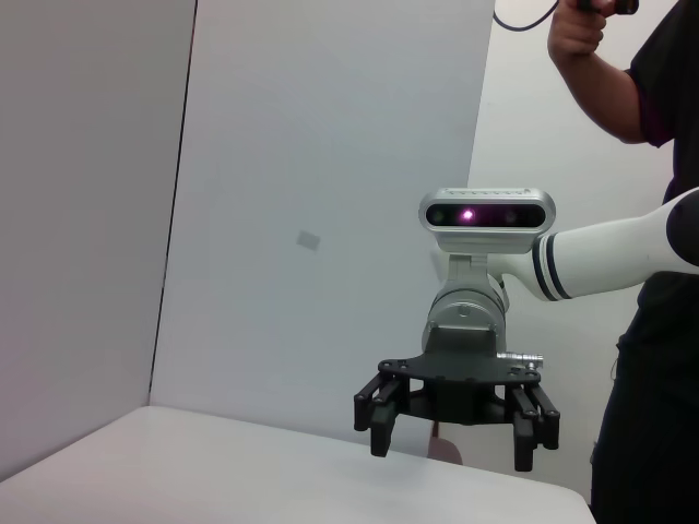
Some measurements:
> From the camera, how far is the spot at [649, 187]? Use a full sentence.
Seen from the camera, the spot at [649, 187] lies at a depth of 173.7 centimetres.
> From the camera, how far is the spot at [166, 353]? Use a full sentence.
Seen from the camera, the spot at [166, 353] lies at a depth of 98.1 centimetres.
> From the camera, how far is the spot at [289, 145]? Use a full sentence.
Seen from the camera, the spot at [289, 145] lies at a depth of 94.1 centimetres.
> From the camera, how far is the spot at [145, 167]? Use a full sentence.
Seen from the camera, the spot at [145, 167] lies at a depth of 88.4 centimetres.
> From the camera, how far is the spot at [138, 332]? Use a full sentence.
Seen from the camera, the spot at [138, 332] lies at a depth of 92.4 centimetres.
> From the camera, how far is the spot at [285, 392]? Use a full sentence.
Seen from the camera, the spot at [285, 392] lies at a depth of 94.6 centimetres.
